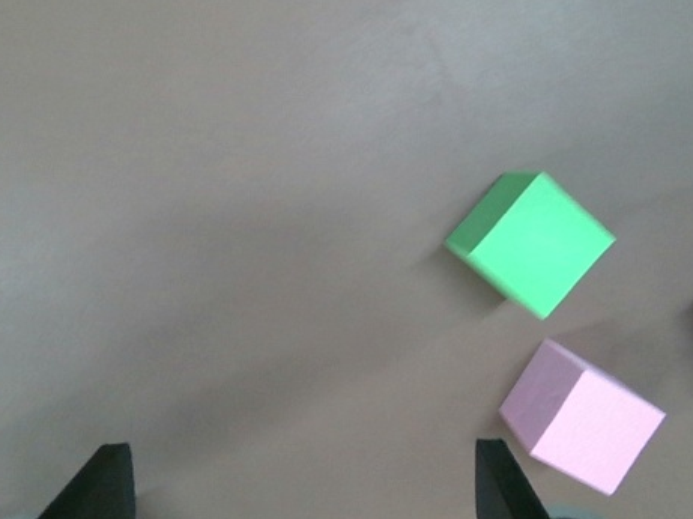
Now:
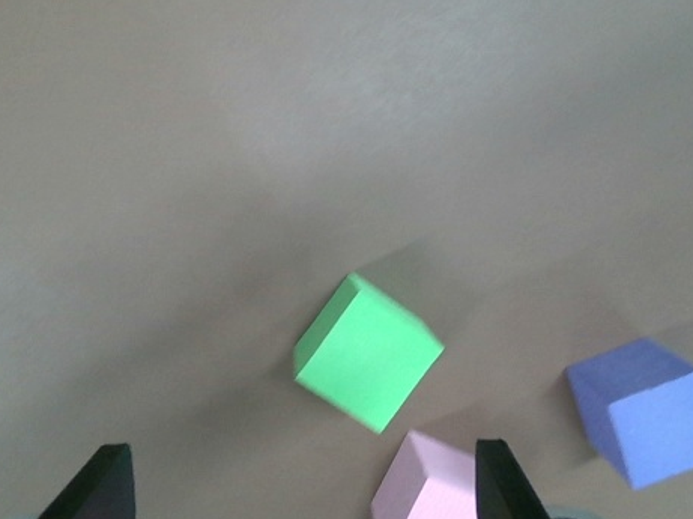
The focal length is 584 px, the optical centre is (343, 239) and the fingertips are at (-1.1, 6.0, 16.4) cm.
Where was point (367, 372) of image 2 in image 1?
[538, 256]
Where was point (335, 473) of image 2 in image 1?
[467, 375]
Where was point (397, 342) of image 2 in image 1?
[569, 229]
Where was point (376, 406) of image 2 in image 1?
[543, 292]
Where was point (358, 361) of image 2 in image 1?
[530, 244]
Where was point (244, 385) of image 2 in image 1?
[382, 286]
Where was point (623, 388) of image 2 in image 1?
out of view
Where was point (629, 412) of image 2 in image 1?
out of view
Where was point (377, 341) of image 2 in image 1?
[550, 226]
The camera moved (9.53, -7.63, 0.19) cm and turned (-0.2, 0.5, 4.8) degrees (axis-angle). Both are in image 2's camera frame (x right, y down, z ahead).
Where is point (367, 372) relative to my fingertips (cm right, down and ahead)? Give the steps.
Match in image 1: (538, 256)
Lens distortion: small
With the camera's turn undone = (538, 256) rotated by (0.2, -0.5, -4.8) degrees = (533, 238)
Parallax in x = 533 - 367 = 166 px
Pixels from centre = 533 - 343 = 190 px
Depth = (focal length * move right - pixels from centre * move ahead) / parallax = (584 * 9.53 - 190 * 0.19) / 166 = (5565.52 - 36.1) / 166 = 5529.42 / 166 = 33.3 cm
Right of the camera = (x - centre x) * depth / focal length = (367 - 343) * 33.3 / 584 = 1.4 cm
Down from the camera = (y - centre y) * depth / focal length = (372 - 239) * 33.3 / 584 = 7.6 cm
Offset = (right, down, depth) - fingertips = (1.4, 7.6, 33.3) - (-1.1, 6.0, 16.4) = (2.5, 1.6, 16.9) cm
Would closing now pinch that exact spot? no
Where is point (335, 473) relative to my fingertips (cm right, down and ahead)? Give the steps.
Match in image 1: (467, 375)
Lens distortion: small
With the camera's turn undone = (467, 375) rotated by (0.2, -0.5, -4.8) degrees = (472, 362)
Parallax in x = 472 - 335 = 137 px
Pixels from centre = 472 - 343 = 129 px
Depth = (focal length * move right - pixels from centre * move ahead) / parallax = (584 * 9.53 - 129 * 0.19) / 137 = (5565.52 - 24.51) / 137 = 5541.01 / 137 = 40.4 cm
Right of the camera = (x - centre x) * depth / focal length = (335 - 343) * 40.4 / 584 = -0.6 cm
Down from the camera = (y - centre y) * depth / focal length = (473 - 239) * 40.4 / 584 = 16.2 cm
Offset = (right, down, depth) - fingertips = (-0.6, 16.2, 40.4) - (-1.1, 6.0, 16.4) = (0.5, 10.2, 24.0) cm
Would closing now pinch that exact spot? no
